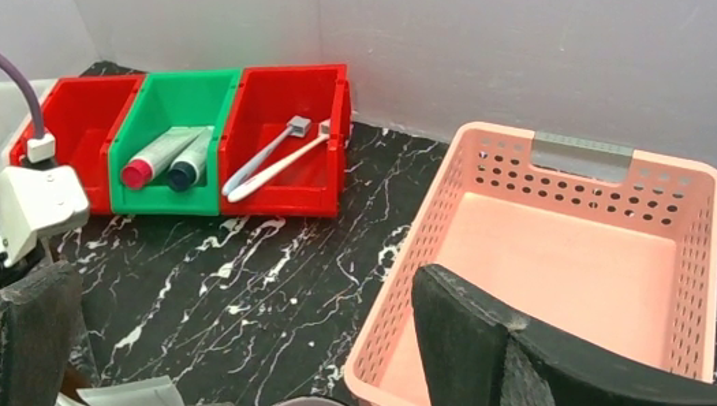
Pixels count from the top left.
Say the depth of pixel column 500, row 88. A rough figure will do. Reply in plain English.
From where the picture was taken, pixel column 500, row 88 is about 63 centimetres away.
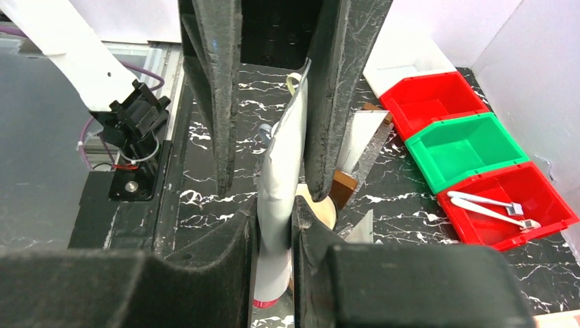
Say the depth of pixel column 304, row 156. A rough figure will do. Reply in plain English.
From where the picture was taken, pixel column 304, row 156 is about 13 centimetres away.
